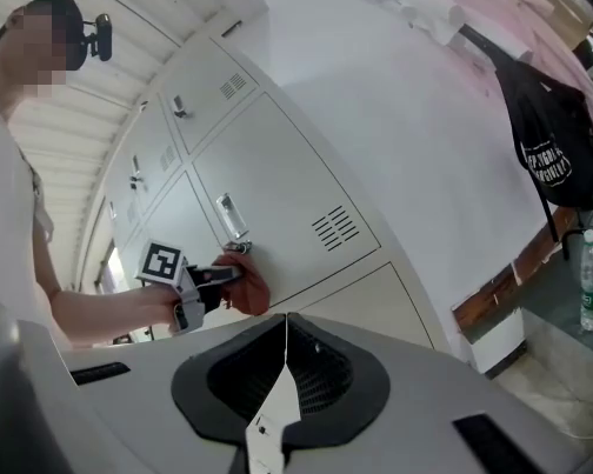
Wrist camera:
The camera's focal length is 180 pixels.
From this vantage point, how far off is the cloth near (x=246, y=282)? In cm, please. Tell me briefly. The camera is separated from the cloth near (x=246, y=282) by 34.2 centimetres.
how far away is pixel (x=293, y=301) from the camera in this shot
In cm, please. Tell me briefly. The distance from the camera to pixel (x=293, y=301) is 36.0 centimetres.
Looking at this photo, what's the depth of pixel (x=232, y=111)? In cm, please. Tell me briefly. Along the camera's viewing axis, pixel (x=232, y=111) is 36.6 centimetres out.
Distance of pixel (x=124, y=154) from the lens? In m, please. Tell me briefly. Pixel (x=124, y=154) is at a depth of 0.524 metres.
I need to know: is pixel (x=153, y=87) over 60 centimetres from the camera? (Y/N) Y
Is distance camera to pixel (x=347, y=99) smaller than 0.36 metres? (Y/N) N
